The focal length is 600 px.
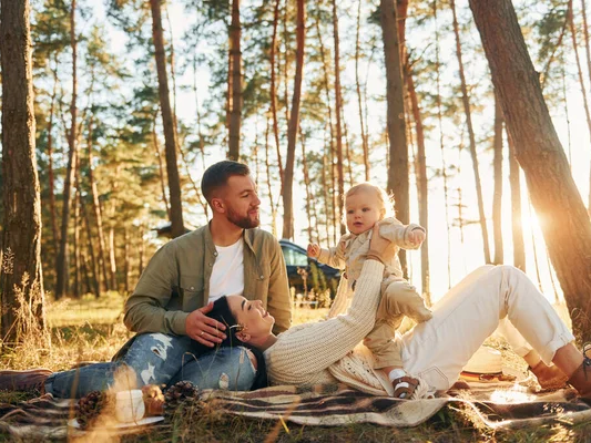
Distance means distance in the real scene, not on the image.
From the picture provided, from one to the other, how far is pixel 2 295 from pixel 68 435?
3449 millimetres

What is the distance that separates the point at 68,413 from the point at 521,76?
185 inches

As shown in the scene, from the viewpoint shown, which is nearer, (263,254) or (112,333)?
(263,254)

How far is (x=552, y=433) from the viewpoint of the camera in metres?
2.80

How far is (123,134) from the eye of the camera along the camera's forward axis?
23785 mm

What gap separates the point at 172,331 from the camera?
11.8 ft

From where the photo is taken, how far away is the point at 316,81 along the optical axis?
2172cm

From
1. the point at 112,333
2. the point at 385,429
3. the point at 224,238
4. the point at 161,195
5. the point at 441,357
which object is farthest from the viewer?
the point at 161,195

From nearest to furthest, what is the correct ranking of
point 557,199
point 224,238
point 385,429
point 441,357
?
point 385,429, point 441,357, point 224,238, point 557,199

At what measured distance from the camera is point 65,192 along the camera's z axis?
18708mm

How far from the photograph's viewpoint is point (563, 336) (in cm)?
322

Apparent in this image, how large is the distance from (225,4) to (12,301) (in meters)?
8.81

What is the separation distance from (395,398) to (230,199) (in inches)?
64.3

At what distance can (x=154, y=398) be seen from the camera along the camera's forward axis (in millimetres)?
2951

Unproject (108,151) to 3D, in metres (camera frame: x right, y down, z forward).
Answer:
(-7.83, -2.94, 24.90)

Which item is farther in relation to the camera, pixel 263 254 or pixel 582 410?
pixel 263 254

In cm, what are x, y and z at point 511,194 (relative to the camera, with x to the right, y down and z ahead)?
(555, -70, 1527)

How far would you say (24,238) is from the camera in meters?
5.68

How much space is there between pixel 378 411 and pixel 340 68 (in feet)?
62.8

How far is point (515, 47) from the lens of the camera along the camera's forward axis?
5.56m

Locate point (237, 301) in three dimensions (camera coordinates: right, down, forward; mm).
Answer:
(-332, 463, 3425)

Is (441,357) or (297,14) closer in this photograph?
(441,357)

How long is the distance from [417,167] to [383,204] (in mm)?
20812
